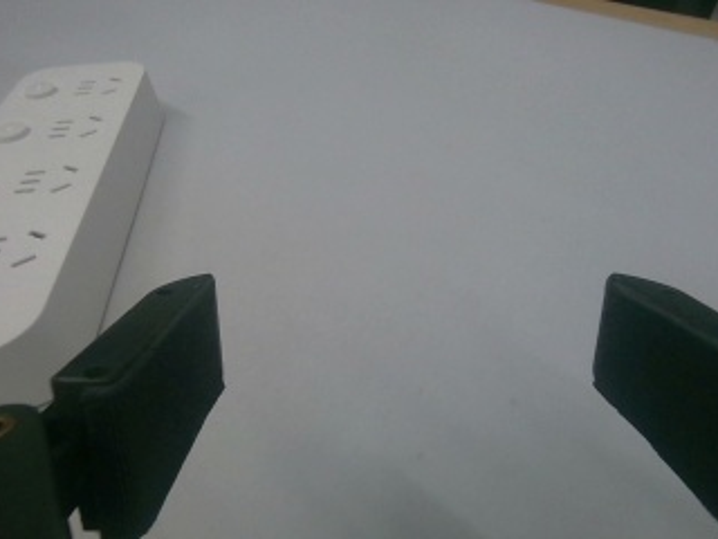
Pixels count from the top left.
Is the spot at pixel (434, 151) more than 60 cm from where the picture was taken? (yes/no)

No

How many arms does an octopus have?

An octopus has eight arms.

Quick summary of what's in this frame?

A white power strip lies at the left of a plain pale tabletop, with two dark gripper fingers open in the foreground.

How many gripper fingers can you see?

Two

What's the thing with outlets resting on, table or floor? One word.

Table

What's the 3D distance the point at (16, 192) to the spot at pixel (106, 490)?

I get 18.1 cm.

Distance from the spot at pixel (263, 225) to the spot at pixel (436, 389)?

roughly 11.2 cm

